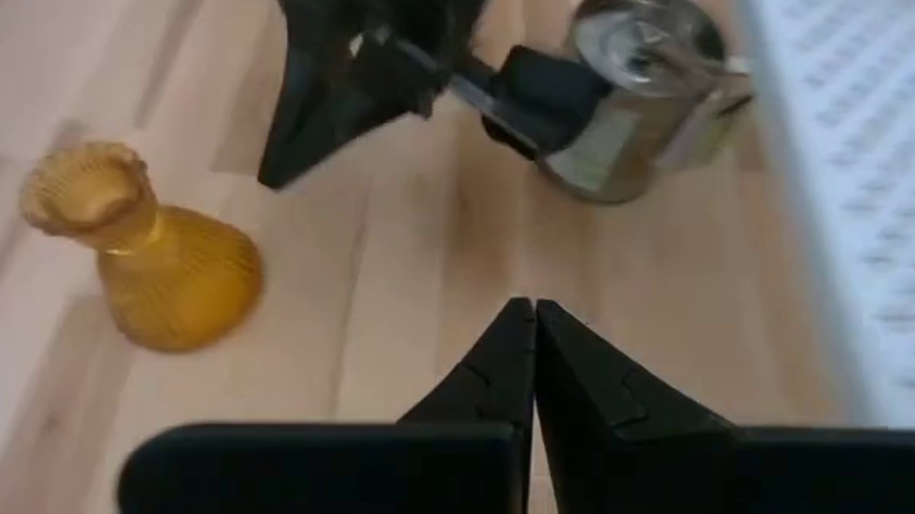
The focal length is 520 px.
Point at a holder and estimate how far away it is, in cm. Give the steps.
Pixel: (139, 254)
Edges: (33, 172), (238, 324)
Size in the image = sqrt((238 - 33)^2 + (324 - 172)^2) = 255 px
Real size: about 9.8 cm
Depth = focal length * real size / size in the image = 520 * 9.8 / 255 = 20.0 cm
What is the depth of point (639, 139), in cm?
24.9
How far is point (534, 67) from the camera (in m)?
0.207
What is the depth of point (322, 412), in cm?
22.9
